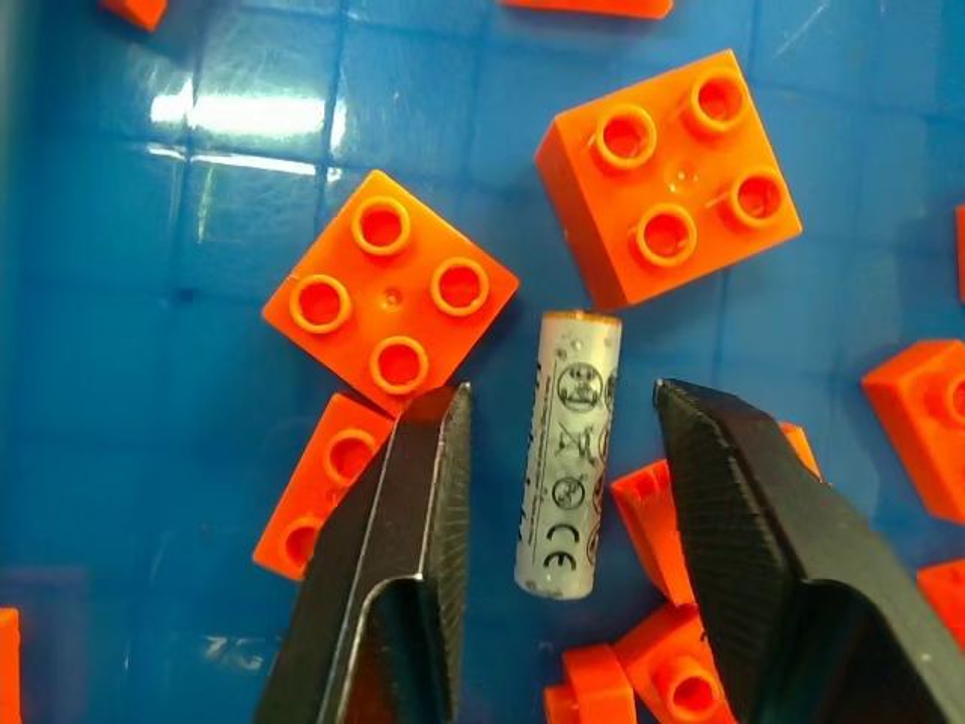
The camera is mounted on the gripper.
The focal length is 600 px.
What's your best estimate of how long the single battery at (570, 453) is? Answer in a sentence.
It comes to about 0.049 metres.

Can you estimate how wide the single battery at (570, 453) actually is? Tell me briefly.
Around 0.013 metres, I'd say.

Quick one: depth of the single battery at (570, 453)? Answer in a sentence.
It's about 0.102 metres away.

